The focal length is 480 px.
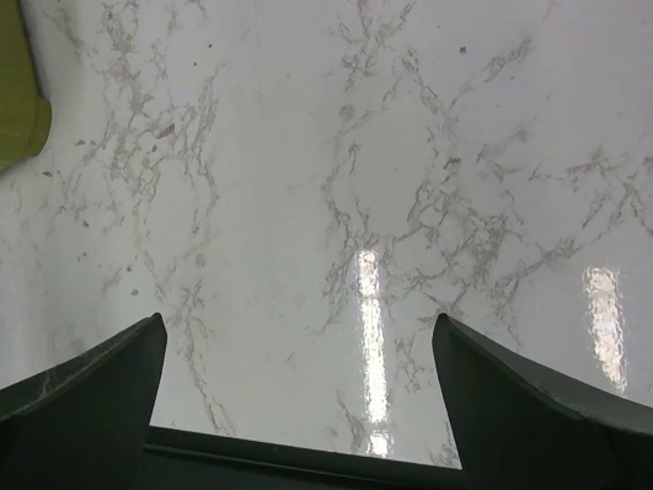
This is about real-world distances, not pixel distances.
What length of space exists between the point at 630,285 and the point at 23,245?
2.039ft

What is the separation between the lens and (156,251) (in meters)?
0.48

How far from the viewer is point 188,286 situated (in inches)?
18.24

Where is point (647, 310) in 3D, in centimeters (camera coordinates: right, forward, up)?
(20.4, 31.2, -4.2)

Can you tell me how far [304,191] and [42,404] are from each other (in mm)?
342

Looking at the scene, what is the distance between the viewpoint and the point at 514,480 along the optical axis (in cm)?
9.5

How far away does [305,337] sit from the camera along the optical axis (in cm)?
41.1

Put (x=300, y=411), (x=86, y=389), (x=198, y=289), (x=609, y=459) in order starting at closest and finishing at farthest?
(x=609, y=459)
(x=86, y=389)
(x=300, y=411)
(x=198, y=289)

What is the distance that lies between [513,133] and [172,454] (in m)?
0.43

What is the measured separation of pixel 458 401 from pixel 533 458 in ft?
0.13

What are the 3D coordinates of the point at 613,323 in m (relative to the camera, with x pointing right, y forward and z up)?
(0.187, 0.319, -0.051)

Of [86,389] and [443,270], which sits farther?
[443,270]

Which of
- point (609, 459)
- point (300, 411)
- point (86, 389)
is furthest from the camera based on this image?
point (300, 411)

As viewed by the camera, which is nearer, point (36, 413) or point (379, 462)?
point (36, 413)

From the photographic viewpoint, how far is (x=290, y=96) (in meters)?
0.42

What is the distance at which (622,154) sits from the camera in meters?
0.32

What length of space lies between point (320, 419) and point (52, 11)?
544 mm

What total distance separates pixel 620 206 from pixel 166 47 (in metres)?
0.42

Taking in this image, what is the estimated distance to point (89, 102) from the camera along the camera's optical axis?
0.52 metres

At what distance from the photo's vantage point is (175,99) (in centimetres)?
47.1

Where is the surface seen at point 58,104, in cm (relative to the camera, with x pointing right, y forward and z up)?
(-31.0, 54.3, 16.3)

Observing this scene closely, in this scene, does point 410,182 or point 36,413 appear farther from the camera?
point 410,182

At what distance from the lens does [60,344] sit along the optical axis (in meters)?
0.54
